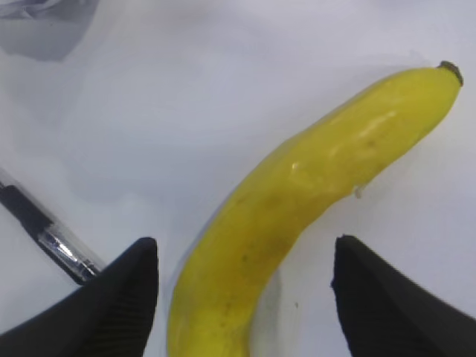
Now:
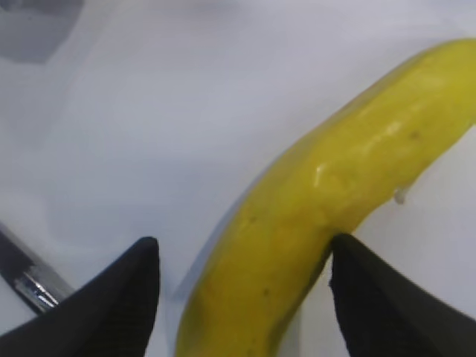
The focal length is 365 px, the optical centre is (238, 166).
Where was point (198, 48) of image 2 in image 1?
[187, 47]
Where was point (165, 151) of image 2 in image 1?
[159, 131]
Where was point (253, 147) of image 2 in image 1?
[231, 127]
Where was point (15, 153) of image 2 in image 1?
[38, 134]
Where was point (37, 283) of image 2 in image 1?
[55, 237]
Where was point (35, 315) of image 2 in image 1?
[53, 266]
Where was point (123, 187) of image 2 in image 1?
[125, 160]
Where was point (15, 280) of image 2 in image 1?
[38, 235]
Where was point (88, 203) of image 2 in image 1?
[97, 174]
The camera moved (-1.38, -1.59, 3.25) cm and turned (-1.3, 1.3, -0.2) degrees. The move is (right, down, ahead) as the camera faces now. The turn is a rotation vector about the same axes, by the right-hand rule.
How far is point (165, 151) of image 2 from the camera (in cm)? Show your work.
Same point in image 1: (159, 131)
Lens distortion: small
Corrected for the turn = (159, 131) rotated by (1.3, -1.3, 0.2) degrees = (150, 122)
Shift in y = 122 - 151 = -29 px
Pixels from centre = 122 - 166 = -44 px
Depth = (focal length * move down - pixels from centre * move ahead) / shift = (365 * (-1.59) - (-44) * 3.25) / (-29) = (-580.35 - (-143)) / (-29) = -437.35 / (-29) = 15.1 cm
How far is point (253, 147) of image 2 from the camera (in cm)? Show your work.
Same point in image 1: (231, 127)
Lens distortion: small
Corrected for the turn = (231, 127) rotated by (1.3, -1.3, 0.2) degrees = (223, 119)
Shift in x = 223 - 253 = -30 px
Pixels from centre = 223 - 238 = -15 px
Depth = (focal length * move right - pixels from centre * move ahead) / shift = (365 * (-1.38) - (-15) * 3.25) / (-30) = (-503.7 - (-48.75)) / (-30) = -454.95 / (-30) = 15.2 cm
